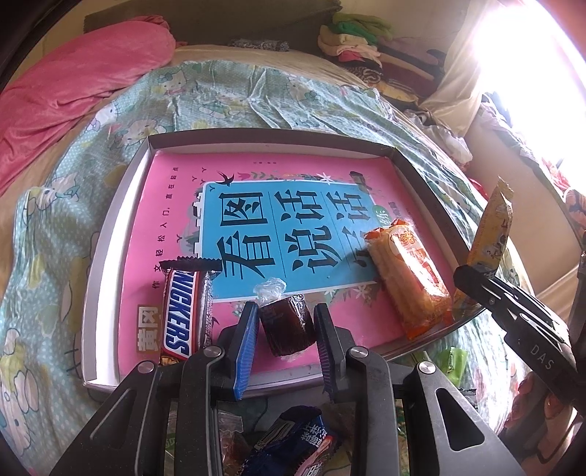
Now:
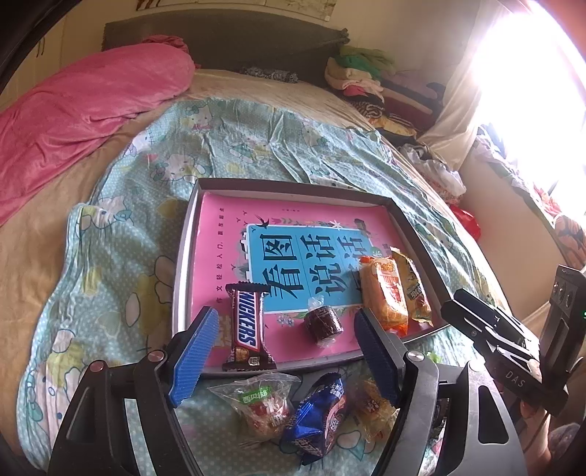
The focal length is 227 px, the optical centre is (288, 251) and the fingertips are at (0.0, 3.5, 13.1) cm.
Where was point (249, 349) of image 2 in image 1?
[180, 360]
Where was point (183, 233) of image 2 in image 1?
[115, 200]
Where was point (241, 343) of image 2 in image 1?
[168, 350]
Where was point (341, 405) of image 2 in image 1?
[323, 449]
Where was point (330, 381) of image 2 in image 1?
[301, 420]
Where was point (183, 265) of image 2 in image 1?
[114, 240]
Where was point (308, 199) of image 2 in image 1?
[288, 149]
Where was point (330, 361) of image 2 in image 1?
[295, 380]
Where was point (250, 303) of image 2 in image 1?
[187, 288]
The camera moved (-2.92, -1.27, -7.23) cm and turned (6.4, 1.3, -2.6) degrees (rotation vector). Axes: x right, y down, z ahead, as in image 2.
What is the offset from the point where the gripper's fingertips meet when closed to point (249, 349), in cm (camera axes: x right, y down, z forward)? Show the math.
Match in image 1: (180, 360)
Lens distortion: too large to triangulate
Depth by eye ~ 16.0 cm
Right of the camera ~ -3.0 cm
Down from the camera ~ 7.6 cm
Offset = (right, down, depth) - fingertips = (-3.0, 7.6, 16.0) - (0.0, 3.5, 13.1) = (-3.0, 4.1, 2.9) cm
Between the fingers? no
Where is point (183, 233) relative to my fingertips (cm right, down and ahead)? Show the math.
Match in image 1: (115, 200)
Lens distortion: too large to triangulate
Depth by eye ~ 20.4 cm
Right of the camera ~ -10.3 cm
Down from the camera ~ -1.7 cm
Offset = (right, down, depth) - fingertips = (-10.3, -1.7, 20.4) - (0.0, 3.5, 13.1) = (-10.3, -5.2, 7.3) cm
Between the fingers? no
